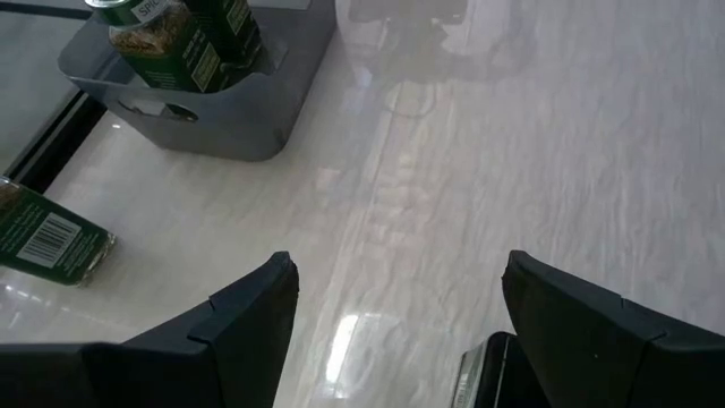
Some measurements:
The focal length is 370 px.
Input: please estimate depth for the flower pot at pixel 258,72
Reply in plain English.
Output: No flower pot in view, so I can't say.
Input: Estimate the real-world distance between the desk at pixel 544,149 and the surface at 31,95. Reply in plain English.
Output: Around 0.45 m.
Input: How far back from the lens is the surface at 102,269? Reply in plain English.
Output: Close to 0.26 m.
